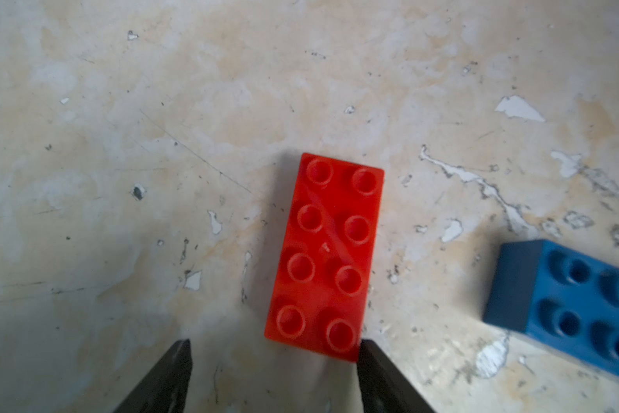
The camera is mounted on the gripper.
The blue brick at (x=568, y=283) within 20 centimetres of the fingers' ends? Answer: Yep.
